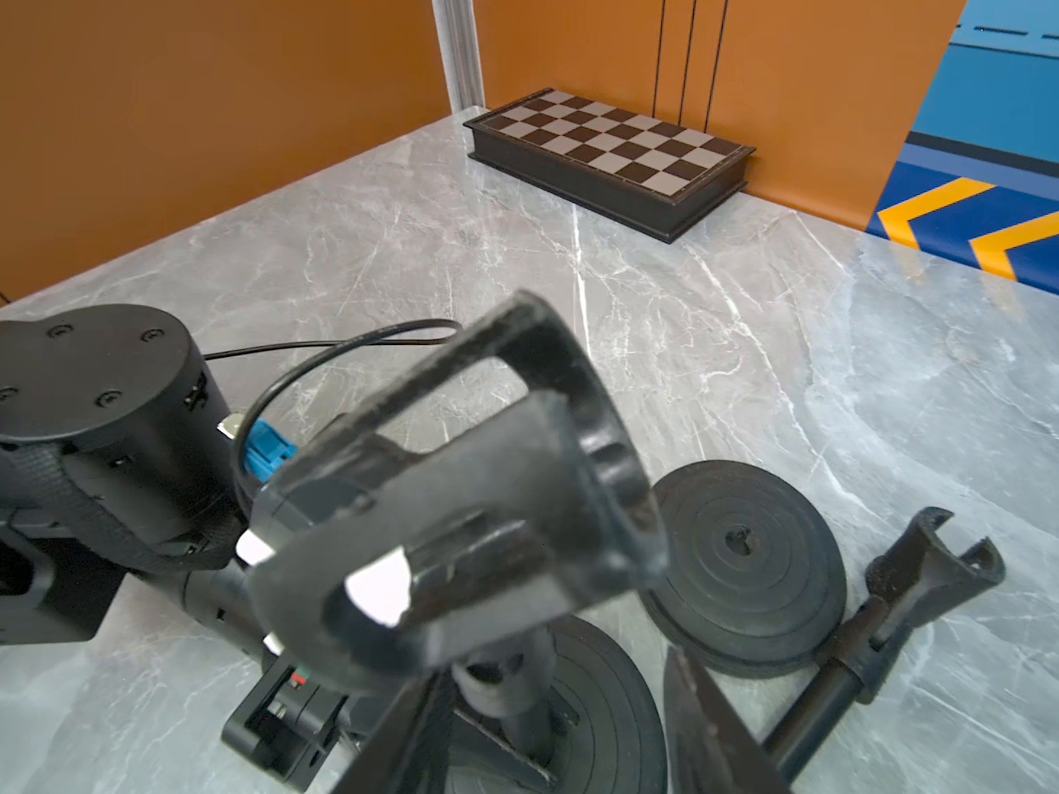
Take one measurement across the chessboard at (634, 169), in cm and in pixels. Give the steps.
True span ≈ 32.2 cm
Edges: (474, 118), (724, 199)
Span in the image = √((724 - 474)² + (199 - 118)²) = 263 px
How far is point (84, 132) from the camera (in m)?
0.474
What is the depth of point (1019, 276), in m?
0.447
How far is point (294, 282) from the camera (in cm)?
45.6
